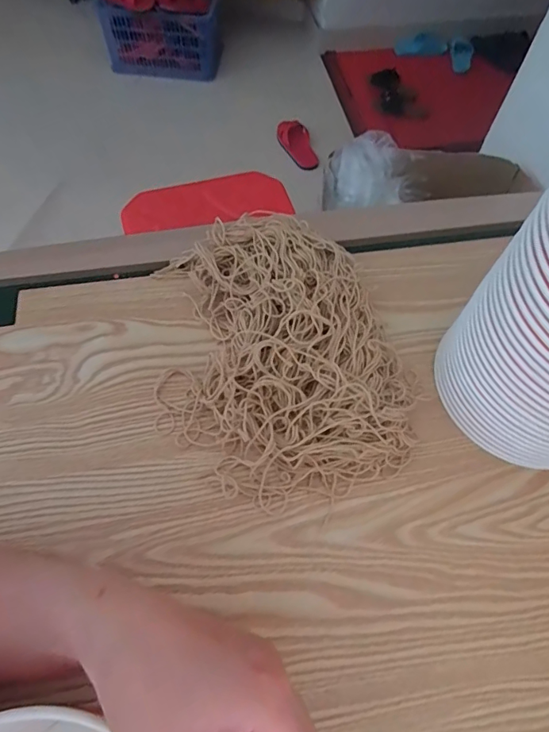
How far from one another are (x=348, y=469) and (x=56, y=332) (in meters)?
0.306

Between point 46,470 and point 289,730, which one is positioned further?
point 46,470

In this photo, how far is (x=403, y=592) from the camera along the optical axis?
345 mm

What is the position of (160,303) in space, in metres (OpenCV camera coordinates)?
(-0.115, -0.063, 0.457)

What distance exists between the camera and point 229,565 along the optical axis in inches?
13.74

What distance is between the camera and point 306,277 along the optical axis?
417mm

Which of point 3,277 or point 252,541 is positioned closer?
point 252,541

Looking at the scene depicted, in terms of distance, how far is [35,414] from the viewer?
0.400 meters

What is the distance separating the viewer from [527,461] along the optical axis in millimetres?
383

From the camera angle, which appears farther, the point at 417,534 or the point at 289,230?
the point at 289,230

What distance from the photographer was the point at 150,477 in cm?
38.1

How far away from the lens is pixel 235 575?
1.134 feet

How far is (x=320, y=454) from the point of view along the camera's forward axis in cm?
36.5

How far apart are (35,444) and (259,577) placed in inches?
8.67

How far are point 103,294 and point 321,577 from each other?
337mm

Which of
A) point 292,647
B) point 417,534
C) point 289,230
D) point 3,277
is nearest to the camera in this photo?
point 292,647

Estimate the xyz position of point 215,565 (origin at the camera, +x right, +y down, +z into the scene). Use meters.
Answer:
(-0.046, 0.154, 0.348)

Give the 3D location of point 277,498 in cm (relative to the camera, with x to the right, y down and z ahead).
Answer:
(0.2, 10.9, 37.1)

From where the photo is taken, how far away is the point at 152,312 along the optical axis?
45.4 cm

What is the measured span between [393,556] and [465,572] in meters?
0.056

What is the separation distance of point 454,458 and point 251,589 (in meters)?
0.201

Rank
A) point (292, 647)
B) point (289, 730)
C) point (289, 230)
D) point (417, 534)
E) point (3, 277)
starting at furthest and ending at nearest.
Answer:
point (3, 277) → point (289, 230) → point (417, 534) → point (292, 647) → point (289, 730)
